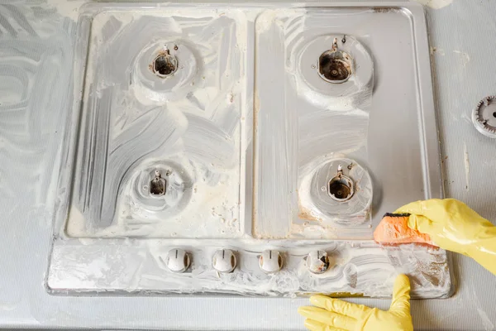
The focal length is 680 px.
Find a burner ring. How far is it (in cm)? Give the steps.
Pixel: (335, 66)
Endpoints: (318, 64), (351, 67)
Size in the image = √((351 − 318)² + (67 − 64)²) = 33 px
Actual size ≈ 5.5 cm
Depth = focal length × actual size ÷ size in the image = 680 × 5.5 ÷ 33 = 113.3 cm
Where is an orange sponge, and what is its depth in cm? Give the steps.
Pixel: (398, 231)
Endpoints: (377, 226), (433, 243)
Size in the image = √((433 − 377)² + (243 − 226)²) = 59 px
Actual size ≈ 8.7 cm
Depth = focal length × actual size ÷ size in the image = 680 × 8.7 ÷ 59 = 100.3 cm
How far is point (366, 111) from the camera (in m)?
1.09
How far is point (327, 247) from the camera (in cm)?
102.4
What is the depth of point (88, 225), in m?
1.05
